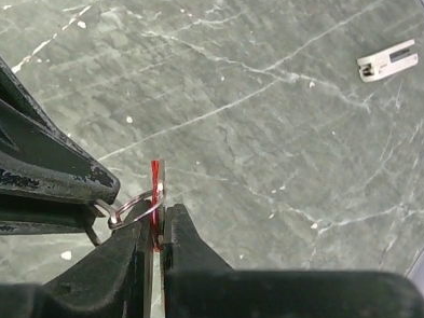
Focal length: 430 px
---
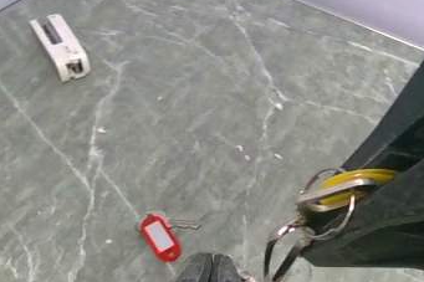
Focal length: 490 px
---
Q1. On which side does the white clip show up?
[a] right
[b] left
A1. [b] left

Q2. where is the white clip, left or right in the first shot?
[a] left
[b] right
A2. [b] right

